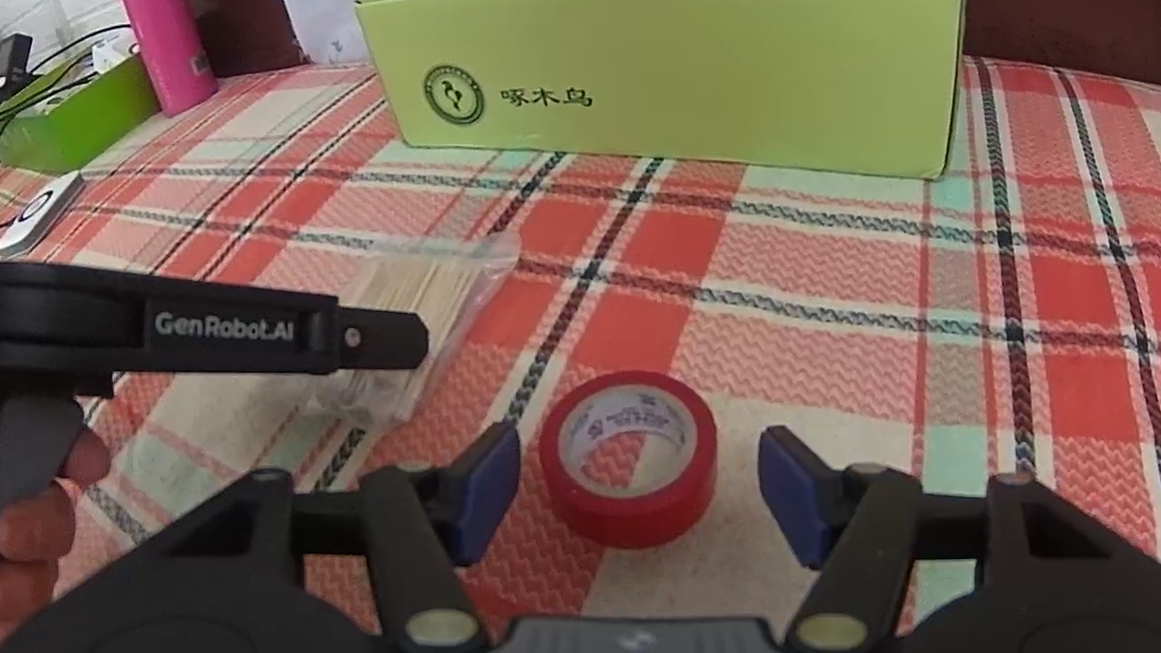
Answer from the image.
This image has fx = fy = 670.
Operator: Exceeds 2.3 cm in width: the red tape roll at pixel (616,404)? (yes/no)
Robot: Yes.
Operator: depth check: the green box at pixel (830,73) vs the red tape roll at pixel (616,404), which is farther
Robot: The more distant is the green box.
